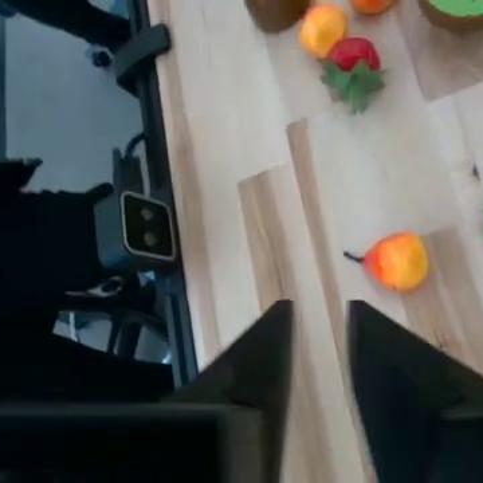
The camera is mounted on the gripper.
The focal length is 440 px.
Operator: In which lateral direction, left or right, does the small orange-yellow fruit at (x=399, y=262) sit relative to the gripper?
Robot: For alignment with the small orange-yellow fruit at (x=399, y=262), the direction of travel is right.
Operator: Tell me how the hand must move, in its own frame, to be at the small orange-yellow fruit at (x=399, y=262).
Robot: The hand-frame displacement from the fingertips to the small orange-yellow fruit at (x=399, y=262) is 49 mm right, 30 mm down and 106 mm forward.
